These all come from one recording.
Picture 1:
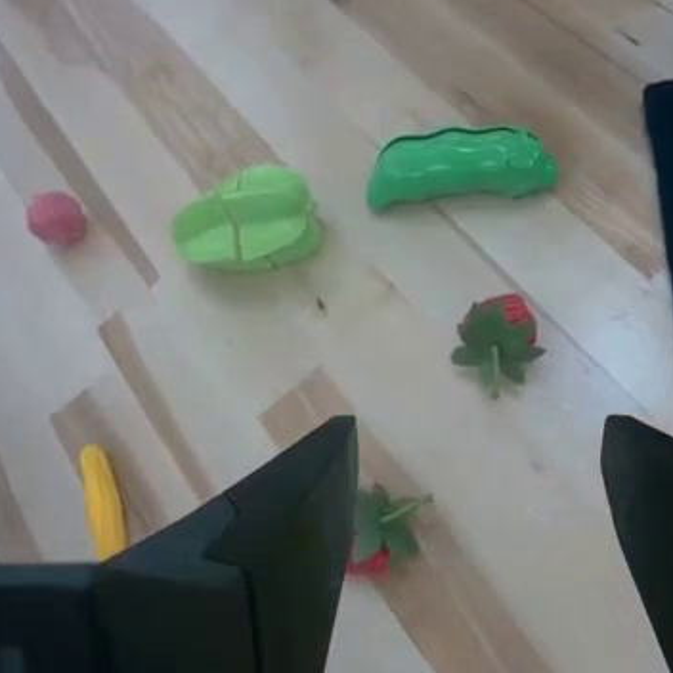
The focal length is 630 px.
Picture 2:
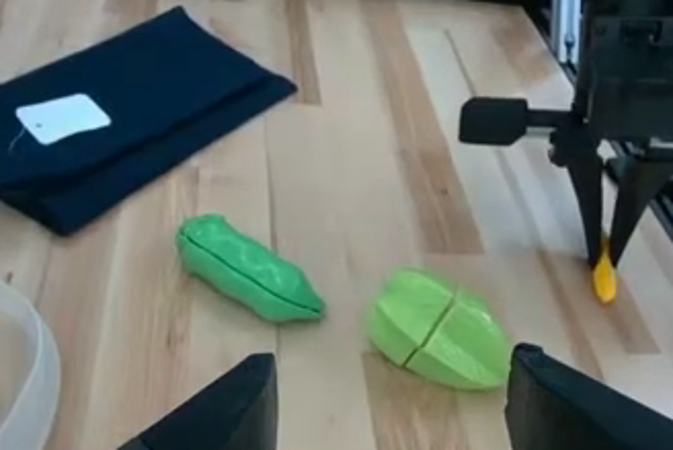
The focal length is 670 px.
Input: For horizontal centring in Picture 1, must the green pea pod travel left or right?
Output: left
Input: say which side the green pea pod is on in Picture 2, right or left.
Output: left
